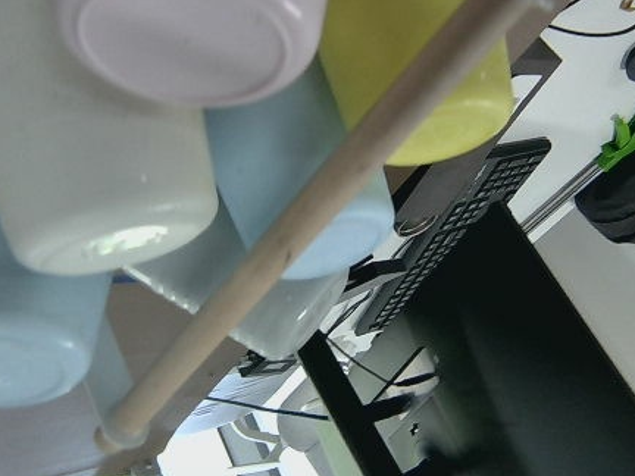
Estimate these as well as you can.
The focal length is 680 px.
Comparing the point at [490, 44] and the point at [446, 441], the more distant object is the point at [446, 441].
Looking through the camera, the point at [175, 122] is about 18.3 cm away.
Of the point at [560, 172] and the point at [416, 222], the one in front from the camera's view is the point at [416, 222].
